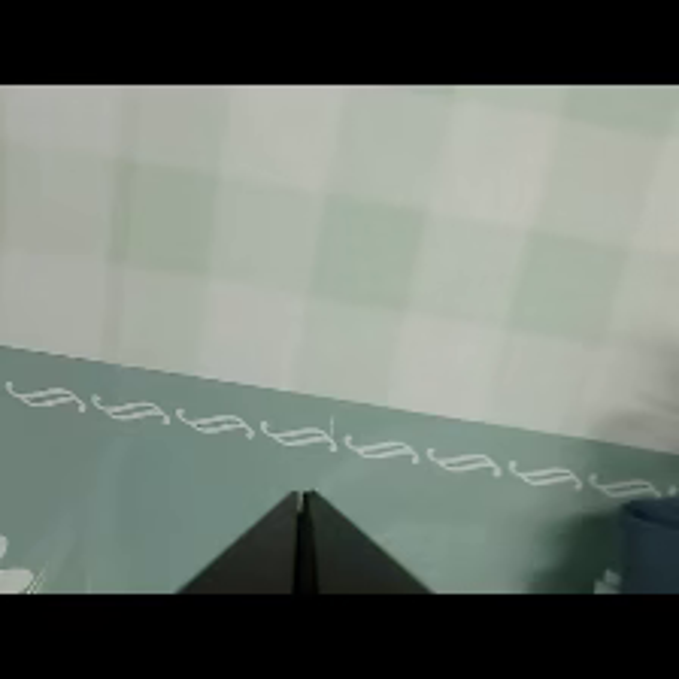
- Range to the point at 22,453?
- 309 mm
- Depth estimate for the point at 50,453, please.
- 309 mm
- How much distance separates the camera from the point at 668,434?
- 304 mm
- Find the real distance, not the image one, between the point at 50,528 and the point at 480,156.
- 247 mm
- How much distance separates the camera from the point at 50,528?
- 319 mm
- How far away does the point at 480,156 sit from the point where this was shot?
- 272 mm
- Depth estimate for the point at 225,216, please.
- 281 mm
